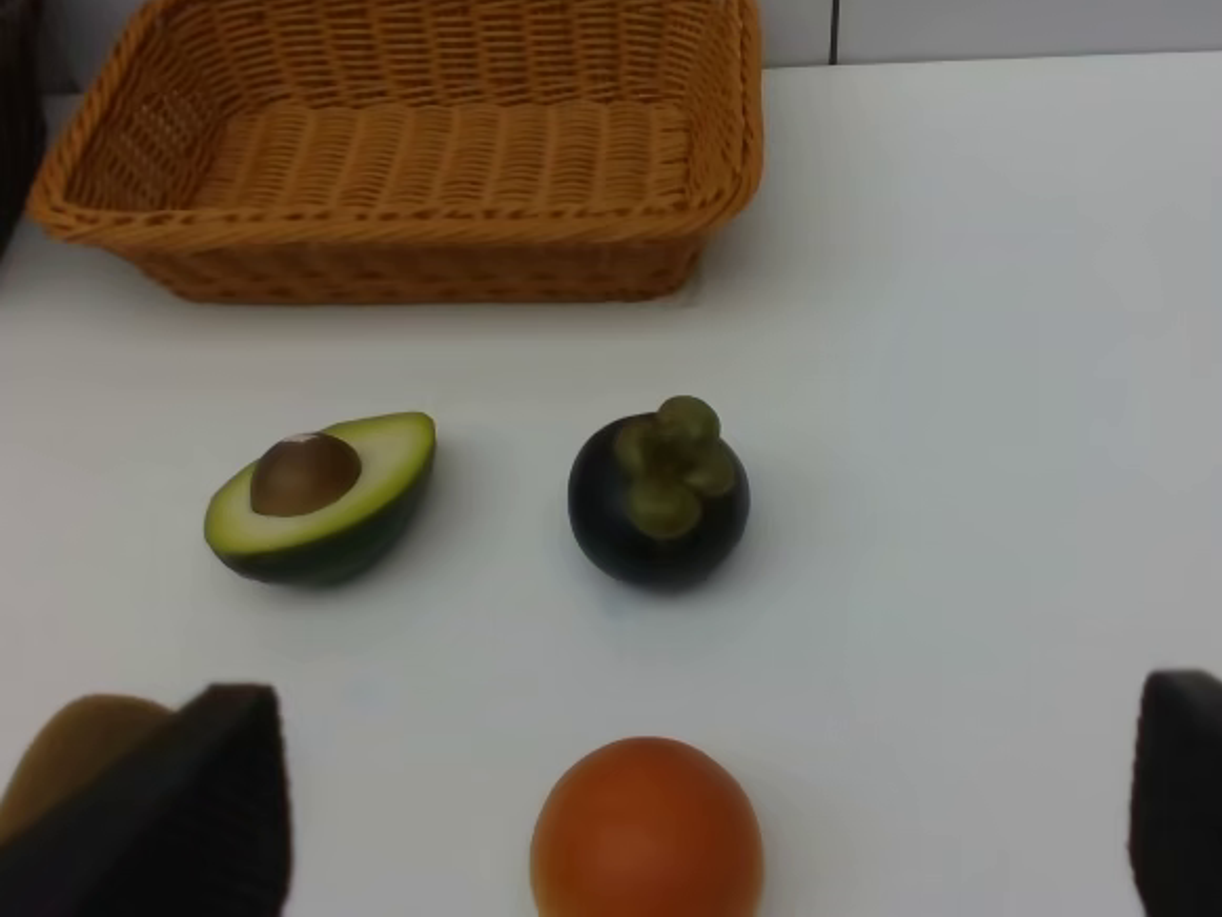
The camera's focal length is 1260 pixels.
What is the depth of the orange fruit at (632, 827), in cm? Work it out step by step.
True span ≈ 6.2 cm
Edges: (535, 827), (758, 827)
Apparent span = 758 − 535 = 223 px
Distance from the camera = focal length × true span ÷ apparent span = 1260 × 6.2 ÷ 223 = 35.0 cm
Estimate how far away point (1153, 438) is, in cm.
49.0
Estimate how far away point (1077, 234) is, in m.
0.577
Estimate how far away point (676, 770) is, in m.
0.349
